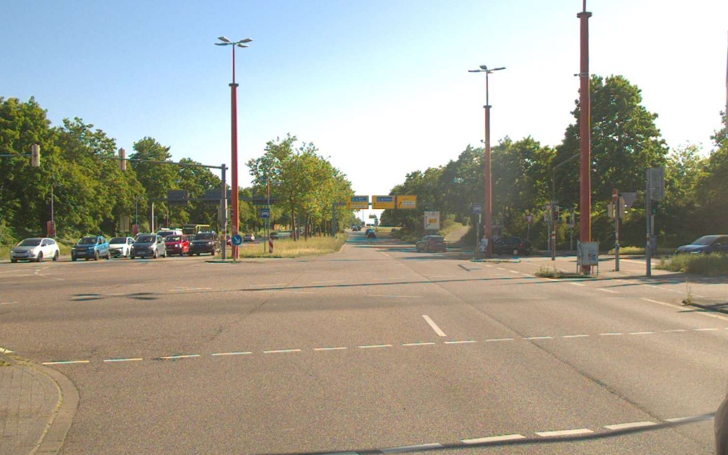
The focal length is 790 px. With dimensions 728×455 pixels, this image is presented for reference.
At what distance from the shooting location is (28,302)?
17744mm

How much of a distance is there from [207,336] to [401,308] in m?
5.69

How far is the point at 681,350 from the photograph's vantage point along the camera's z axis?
36.2 feet

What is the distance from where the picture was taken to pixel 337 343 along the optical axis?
11443 millimetres

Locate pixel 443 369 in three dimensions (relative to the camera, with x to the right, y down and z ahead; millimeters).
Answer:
(932, 1597, 9247)

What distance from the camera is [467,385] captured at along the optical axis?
8.32 meters

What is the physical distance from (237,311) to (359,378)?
7.54 meters

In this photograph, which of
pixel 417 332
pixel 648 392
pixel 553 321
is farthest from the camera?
pixel 553 321

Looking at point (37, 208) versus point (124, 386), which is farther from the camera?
point (37, 208)

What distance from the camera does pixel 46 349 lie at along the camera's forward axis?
10.8m

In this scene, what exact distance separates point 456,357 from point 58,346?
557cm

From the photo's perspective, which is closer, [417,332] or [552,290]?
[417,332]

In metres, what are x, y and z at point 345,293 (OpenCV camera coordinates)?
(-0.49, 1.63, 20.62)

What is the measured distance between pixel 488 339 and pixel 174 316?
617 cm

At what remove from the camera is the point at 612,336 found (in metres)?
12.5

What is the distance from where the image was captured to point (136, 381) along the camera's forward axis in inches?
333

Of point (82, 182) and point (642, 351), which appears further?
point (82, 182)

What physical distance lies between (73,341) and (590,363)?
7294 millimetres

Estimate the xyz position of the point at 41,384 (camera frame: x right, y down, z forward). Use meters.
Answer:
(-3.41, 1.58, 8.27)

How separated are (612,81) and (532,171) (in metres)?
10.4

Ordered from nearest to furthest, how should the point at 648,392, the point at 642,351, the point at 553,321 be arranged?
the point at 648,392 < the point at 642,351 < the point at 553,321

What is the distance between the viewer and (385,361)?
9877 millimetres

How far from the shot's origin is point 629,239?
67.1 metres
